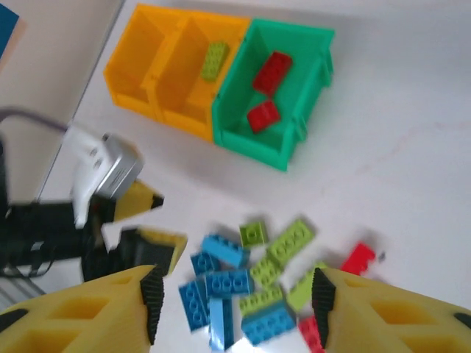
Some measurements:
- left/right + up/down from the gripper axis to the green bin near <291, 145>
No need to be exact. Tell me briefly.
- You'd move 7 cm right and 6 cm down.
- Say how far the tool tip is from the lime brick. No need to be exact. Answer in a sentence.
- The lime brick is located 45 cm from the end effector's fingertips.
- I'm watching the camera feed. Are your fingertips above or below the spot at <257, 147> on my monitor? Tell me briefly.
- In the picture, the fingertips are below the spot at <257, 147>.
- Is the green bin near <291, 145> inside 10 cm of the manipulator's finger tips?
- No.
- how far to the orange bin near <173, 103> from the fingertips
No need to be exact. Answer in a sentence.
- Measured from the fingertips, the orange bin near <173, 103> is 44 cm away.
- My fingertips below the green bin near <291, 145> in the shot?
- Yes.
